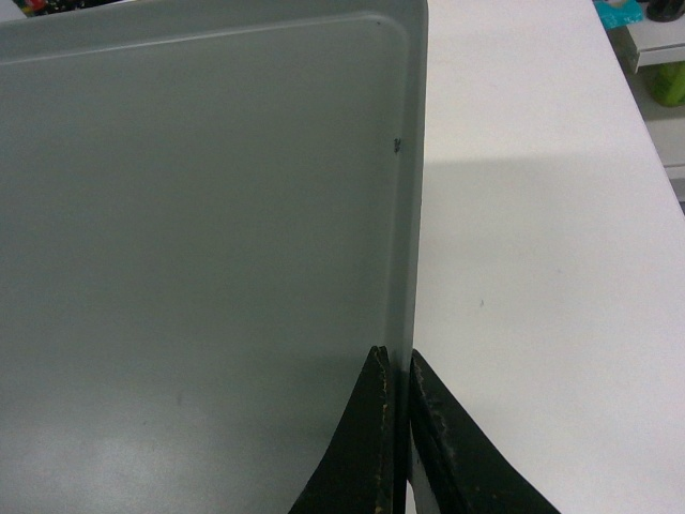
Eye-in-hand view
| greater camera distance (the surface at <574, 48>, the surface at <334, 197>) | The surface at <574, 48>. |
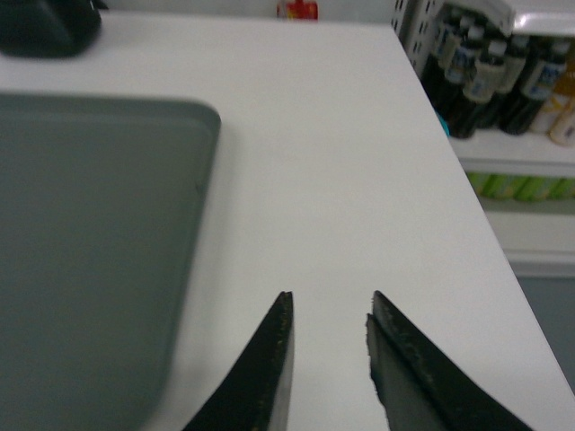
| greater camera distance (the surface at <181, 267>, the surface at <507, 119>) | The surface at <507, 119>. |
